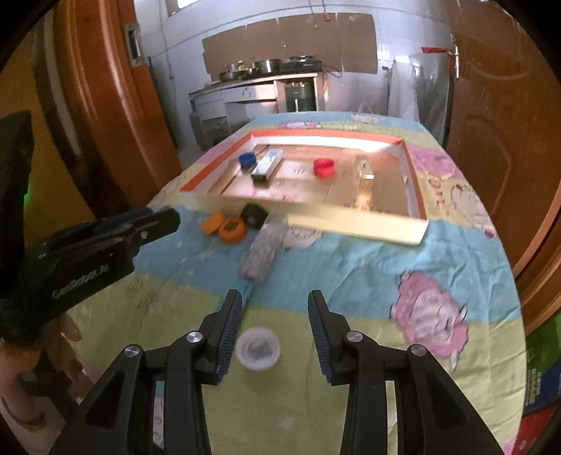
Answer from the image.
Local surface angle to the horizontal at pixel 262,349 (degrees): 1
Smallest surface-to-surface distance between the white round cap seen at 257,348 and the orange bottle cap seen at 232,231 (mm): 102
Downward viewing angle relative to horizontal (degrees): 42
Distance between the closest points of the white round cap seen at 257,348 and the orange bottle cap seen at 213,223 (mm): 124
